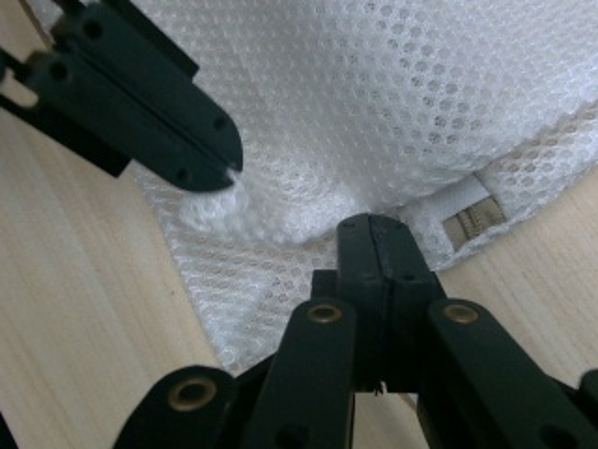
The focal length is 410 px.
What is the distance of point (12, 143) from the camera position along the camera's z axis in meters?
0.134

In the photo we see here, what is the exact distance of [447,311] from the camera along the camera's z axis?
2.48 inches

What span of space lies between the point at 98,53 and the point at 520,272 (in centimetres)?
11.2

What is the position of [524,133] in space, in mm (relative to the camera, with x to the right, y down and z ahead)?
(57, -23, 98)

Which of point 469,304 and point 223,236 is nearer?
point 469,304

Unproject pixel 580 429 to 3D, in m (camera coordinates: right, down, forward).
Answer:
(0.031, 0.023, 0.042)

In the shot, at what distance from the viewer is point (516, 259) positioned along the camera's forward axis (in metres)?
0.108

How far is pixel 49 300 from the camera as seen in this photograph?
0.415ft

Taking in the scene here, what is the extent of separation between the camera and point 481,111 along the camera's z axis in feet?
0.319

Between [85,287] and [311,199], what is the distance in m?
0.075

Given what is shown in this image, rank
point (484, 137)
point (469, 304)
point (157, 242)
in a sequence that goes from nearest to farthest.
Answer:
1. point (469, 304)
2. point (484, 137)
3. point (157, 242)

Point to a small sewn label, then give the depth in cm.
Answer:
(473, 217), 10.4 cm

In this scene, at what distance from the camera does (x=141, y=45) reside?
0.083 metres

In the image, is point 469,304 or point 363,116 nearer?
point 469,304

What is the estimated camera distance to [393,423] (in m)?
0.108

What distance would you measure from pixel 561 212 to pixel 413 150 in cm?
4.8

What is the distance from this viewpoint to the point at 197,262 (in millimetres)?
115

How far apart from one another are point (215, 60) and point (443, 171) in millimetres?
74
